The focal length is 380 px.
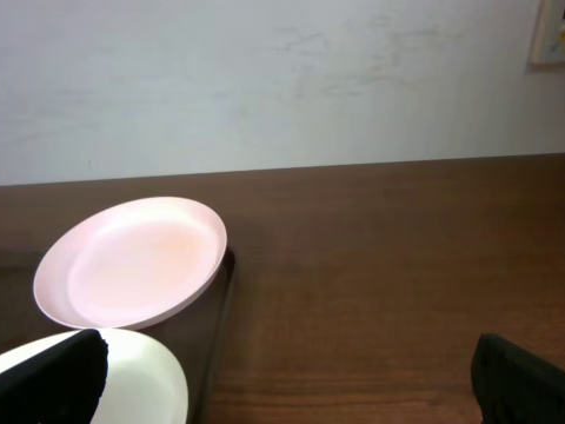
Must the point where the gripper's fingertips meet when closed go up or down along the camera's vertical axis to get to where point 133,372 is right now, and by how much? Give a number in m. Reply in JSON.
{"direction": "down", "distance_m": 0.085}

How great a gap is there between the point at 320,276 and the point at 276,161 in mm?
287

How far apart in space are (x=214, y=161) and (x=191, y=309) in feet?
1.061

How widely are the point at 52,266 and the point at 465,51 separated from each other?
588 millimetres

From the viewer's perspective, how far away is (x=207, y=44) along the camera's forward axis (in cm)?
53.8

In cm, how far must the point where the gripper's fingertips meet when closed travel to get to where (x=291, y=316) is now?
24.9

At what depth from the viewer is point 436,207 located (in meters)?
0.481

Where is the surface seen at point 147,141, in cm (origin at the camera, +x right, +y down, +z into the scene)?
(-21.5, -11.2, 61.1)

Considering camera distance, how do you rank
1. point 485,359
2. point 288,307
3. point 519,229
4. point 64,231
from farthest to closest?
point 64,231, point 519,229, point 288,307, point 485,359

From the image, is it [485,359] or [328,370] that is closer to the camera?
[485,359]

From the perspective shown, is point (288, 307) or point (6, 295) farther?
point (6, 295)

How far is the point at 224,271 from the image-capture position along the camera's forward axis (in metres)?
0.400

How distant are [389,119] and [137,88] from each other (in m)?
0.385

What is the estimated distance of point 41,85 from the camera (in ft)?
1.871

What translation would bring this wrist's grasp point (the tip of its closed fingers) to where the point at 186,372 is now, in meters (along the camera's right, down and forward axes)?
(-0.075, 0.089, 0.199)

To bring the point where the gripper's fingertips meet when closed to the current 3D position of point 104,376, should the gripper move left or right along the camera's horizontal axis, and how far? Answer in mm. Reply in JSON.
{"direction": "left", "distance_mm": 46}

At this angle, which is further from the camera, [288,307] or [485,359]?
[288,307]

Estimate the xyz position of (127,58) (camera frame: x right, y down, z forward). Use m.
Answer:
(-0.223, -0.221, 0.549)

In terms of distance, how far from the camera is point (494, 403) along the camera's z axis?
0.277ft

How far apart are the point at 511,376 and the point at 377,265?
0.317 meters

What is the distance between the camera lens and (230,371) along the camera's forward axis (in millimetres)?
292

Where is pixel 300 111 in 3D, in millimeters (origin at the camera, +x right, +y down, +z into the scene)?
(28, -154, 584)

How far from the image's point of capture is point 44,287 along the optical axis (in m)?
0.360

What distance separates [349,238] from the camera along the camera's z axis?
43.7 centimetres

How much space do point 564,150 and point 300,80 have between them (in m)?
0.441

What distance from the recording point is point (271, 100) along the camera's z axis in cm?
57.6

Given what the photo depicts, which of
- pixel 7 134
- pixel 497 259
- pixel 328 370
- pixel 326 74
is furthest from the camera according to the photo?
pixel 7 134
